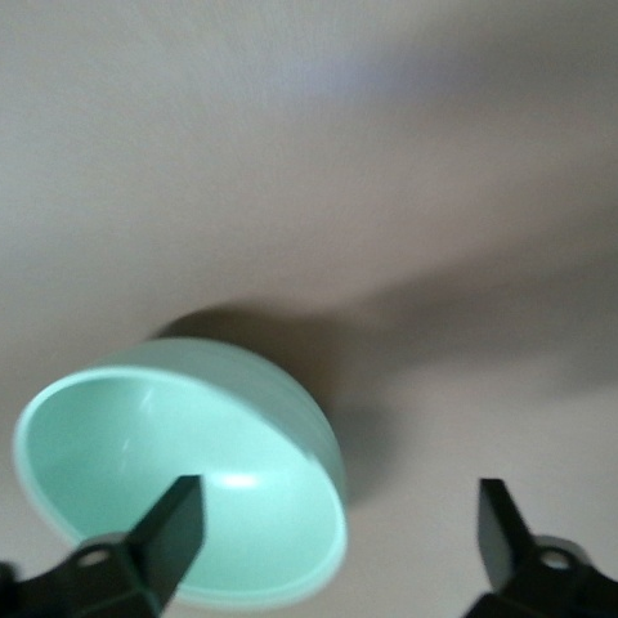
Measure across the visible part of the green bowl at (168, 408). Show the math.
Physical size ≈ 12.6 cm
Edges: (49, 386), (345, 545)
Size in the image = √((345 - 49)² + (545 - 386)²) = 336 px
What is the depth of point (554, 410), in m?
0.225
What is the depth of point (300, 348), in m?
0.224
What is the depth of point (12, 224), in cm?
21.2
